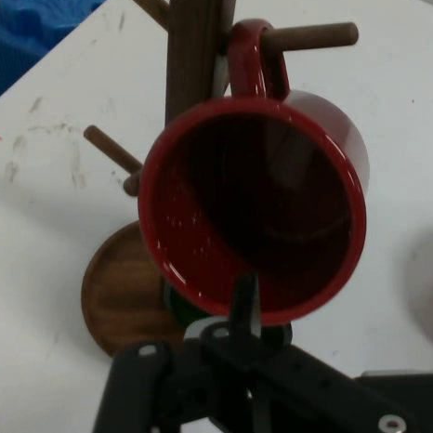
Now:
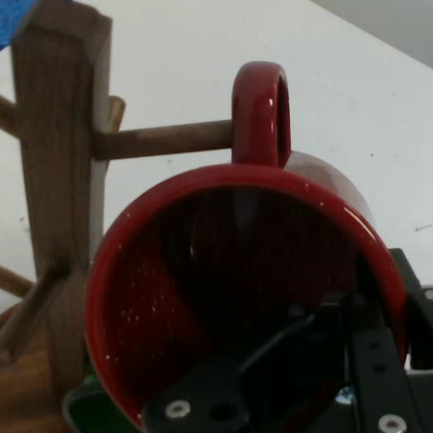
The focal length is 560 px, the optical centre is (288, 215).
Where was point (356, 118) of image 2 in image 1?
[397, 68]
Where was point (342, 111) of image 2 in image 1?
[384, 62]
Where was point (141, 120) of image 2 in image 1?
hidden
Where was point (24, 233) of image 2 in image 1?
[118, 177]
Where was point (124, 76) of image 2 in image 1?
hidden
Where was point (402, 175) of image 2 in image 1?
out of view
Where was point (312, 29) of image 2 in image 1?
out of view
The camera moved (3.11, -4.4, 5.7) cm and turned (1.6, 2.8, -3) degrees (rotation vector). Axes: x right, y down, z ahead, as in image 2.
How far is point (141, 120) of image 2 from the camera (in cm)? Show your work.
Match in image 1: hidden, so can't triangulate
Depth by eye ~ 56.1 cm
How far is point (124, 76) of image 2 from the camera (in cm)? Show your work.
Match in image 1: hidden, so can't triangulate
Depth by eye ~ 58.6 cm
